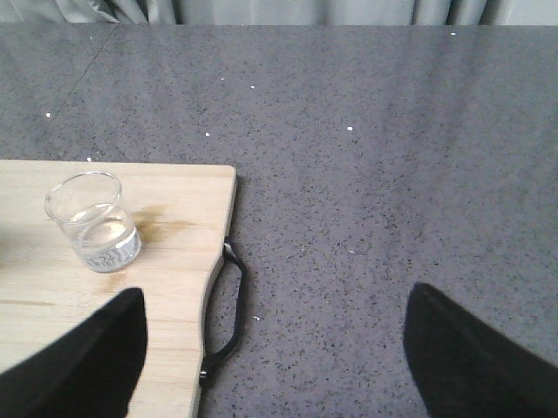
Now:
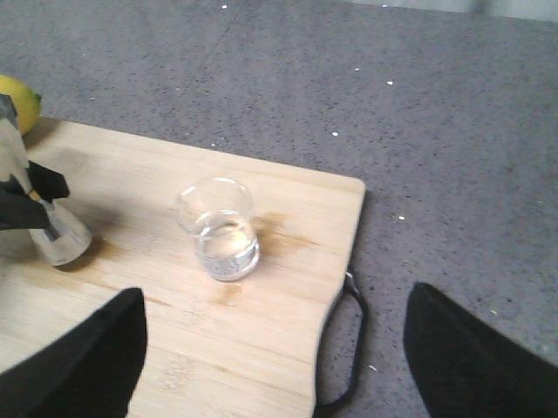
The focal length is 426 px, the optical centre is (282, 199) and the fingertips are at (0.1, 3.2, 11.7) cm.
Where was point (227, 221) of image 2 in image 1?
[105, 218]
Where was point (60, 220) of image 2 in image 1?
out of view
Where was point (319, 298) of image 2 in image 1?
[201, 267]
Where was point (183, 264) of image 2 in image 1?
[65, 266]
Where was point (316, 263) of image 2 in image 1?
[196, 240]
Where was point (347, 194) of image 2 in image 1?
[220, 179]
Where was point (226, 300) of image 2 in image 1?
[111, 287]
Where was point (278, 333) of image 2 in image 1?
[164, 304]
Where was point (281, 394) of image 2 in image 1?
[170, 353]
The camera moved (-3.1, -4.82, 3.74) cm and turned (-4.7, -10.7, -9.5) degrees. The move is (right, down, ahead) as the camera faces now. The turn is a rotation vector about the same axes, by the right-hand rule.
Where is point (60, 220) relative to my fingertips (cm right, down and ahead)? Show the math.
Same point in image 1: out of view, so can't triangulate
Estimated depth ≈ 29.3 cm
Right of the camera ≈ -15.1 cm
Down from the camera ≈ 1.4 cm
Offset = (right, down, depth) - fingertips = (-15.1, 1.4, 29.3) - (0.1, 3.2, 11.7) = (-15.2, -1.8, 17.6) cm
Would the fingertips close on that exact spot? no
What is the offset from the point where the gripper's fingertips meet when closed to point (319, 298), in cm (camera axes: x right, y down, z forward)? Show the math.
Same point in image 1: (201, 267)
Lens distortion: small
Without the rotation = (201, 267) rotated by (4.7, 10.7, 9.5) degrees = (275, 223)
Disparity in y = 223 - 298 = -75 px
Pixels from centre = 223 - 199 = 24 px
Depth = (focal length × move down - pixels from centre × move ahead) / disparity = (426 × (-4.82) - 24 × 3.74) / (-75) = (-2053.32 - 89.76) / (-75) = -2143.08 / (-75) = 28.6 cm
Right of the camera = (x - centre x) × depth / focal length = (319 - 282) × 28.6 / 426 = 2.5 cm
Down from the camera = (y - centre y) × depth / focal length = (298 - 199) × 28.6 / 426 = 6.6 cm
Offset = (right, down, depth) - fingertips = (2.5, 6.6, 28.6) - (0.1, 3.2, 11.7) = (2.4, 3.4, 16.9) cm
Would the fingertips close on that exact spot? no
